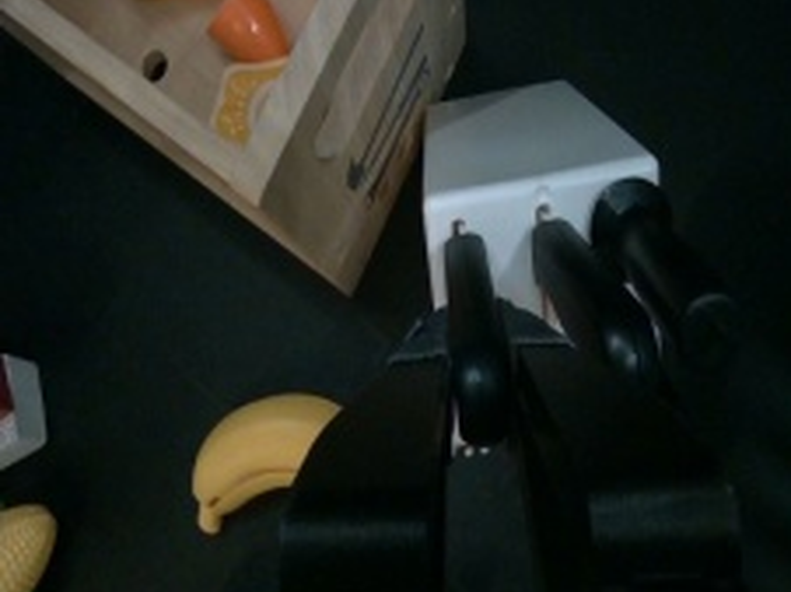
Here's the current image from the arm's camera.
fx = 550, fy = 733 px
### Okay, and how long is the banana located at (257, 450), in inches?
2.8 inches

